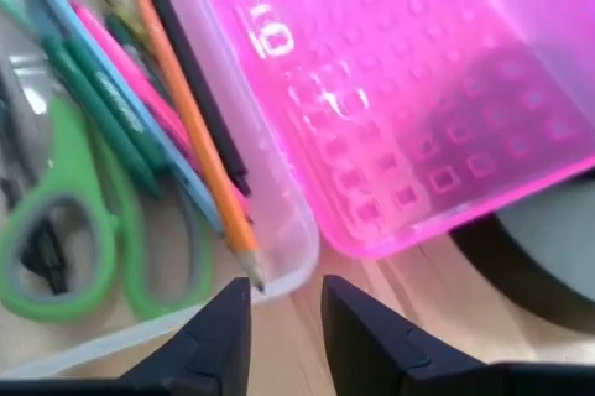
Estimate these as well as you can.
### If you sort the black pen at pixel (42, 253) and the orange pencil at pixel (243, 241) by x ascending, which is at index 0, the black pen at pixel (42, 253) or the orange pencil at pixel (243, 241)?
the black pen

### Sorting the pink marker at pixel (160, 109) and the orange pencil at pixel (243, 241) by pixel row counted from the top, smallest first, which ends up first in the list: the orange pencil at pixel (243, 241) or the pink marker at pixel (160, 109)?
the pink marker

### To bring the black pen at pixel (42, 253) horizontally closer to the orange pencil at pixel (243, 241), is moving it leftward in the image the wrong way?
yes

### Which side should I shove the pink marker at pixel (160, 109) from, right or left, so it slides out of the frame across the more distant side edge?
left

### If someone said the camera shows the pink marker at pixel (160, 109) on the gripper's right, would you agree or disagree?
disagree

